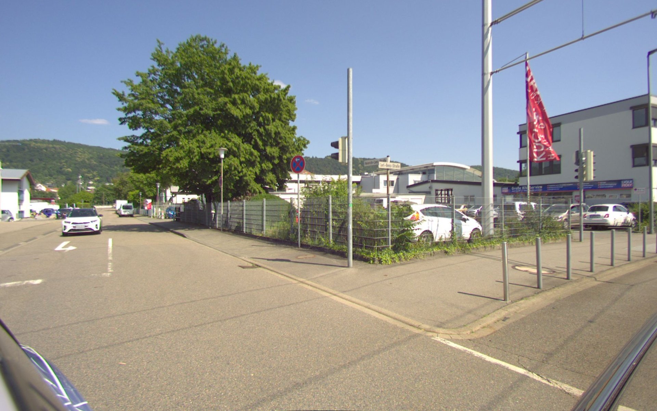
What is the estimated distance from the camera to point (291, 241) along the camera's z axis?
1201cm

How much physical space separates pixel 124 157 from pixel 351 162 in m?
18.7

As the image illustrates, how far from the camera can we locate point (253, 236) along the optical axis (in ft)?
49.1

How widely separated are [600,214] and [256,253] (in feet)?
67.2

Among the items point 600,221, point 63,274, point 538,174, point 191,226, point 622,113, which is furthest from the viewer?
point 538,174

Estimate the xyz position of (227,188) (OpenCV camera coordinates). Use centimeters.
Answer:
(-559, -91, 1995)

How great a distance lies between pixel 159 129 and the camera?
20785mm

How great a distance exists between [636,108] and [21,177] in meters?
70.1

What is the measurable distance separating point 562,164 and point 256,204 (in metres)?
36.0

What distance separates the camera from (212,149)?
64.8 ft

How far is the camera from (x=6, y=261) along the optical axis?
10.4m

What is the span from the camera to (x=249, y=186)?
812 inches

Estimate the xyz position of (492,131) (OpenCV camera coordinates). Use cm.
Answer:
(548, -229, 1108)

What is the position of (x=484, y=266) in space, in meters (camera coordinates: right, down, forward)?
(3.81, 1.42, 8.06)

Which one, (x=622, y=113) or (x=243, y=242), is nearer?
(x=243, y=242)

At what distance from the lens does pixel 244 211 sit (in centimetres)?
1616

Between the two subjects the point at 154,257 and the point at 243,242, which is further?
the point at 243,242

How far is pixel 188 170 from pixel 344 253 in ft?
51.2

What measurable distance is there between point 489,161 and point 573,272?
190 inches

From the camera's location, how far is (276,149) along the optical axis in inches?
947

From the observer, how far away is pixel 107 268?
868 cm

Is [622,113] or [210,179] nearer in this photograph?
[210,179]

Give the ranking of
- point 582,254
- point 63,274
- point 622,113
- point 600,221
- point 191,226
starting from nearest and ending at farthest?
point 63,274 < point 582,254 < point 600,221 < point 191,226 < point 622,113
